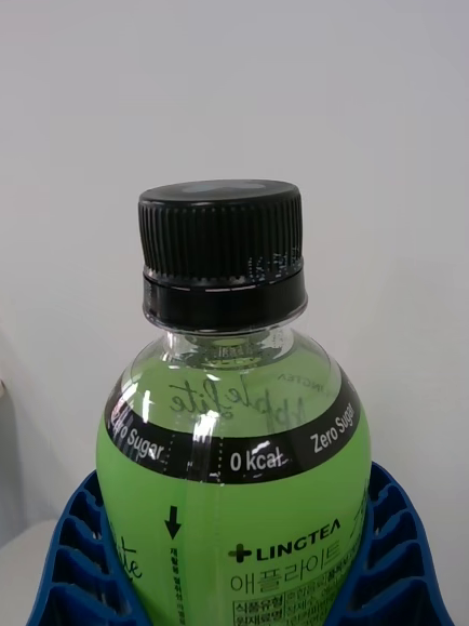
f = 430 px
The spot at x=117, y=306 has a depth from the camera of 0.389 m.
Seen from the camera, the spot at x=61, y=236 lies at a depth of 0.400 m.
Ranking the spot at x=414, y=280 and the spot at x=415, y=475 by depth, the farther comes out as the spot at x=415, y=475.
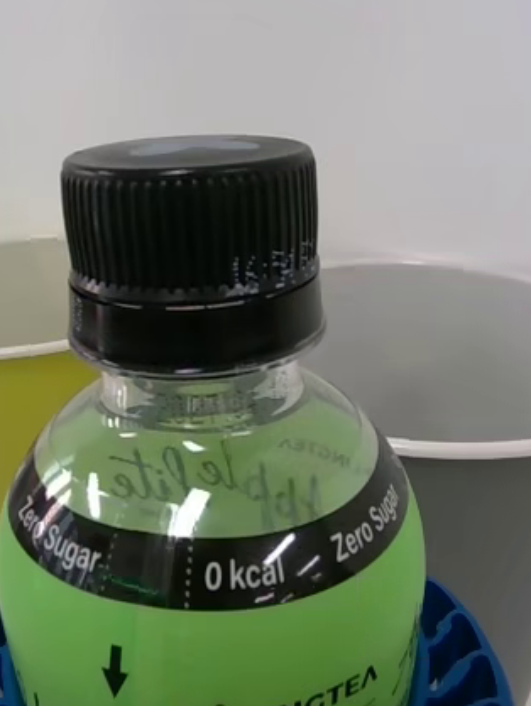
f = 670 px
The spot at x=354, y=296 has a depth from the camera of 0.393 m.
Seen from the camera, the spot at x=41, y=287 lies at a depth of 0.449 m.
Ranking the spot at x=117, y=38 and the spot at x=335, y=568 by depth, the farther comes out as the spot at x=117, y=38.
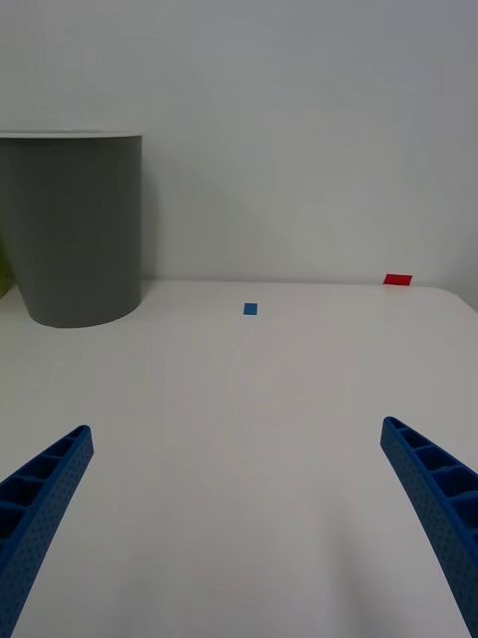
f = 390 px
The spot at x=330, y=466 has a depth from the camera of 0.313 m.
Seen from the camera, the spot at x=31, y=254 lies at a depth of 0.456 m.
Ranking the gray bin at x=81, y=228 and the spot at x=177, y=437 by depth, the farther comes out as the gray bin at x=81, y=228.
